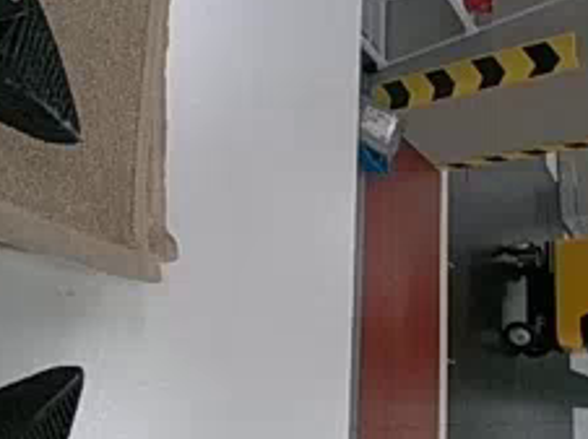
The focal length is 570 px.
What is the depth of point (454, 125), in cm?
253.7
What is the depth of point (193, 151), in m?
0.353
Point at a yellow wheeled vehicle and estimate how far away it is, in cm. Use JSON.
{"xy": [568, 287], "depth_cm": 370.4}
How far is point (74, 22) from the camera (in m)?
0.265
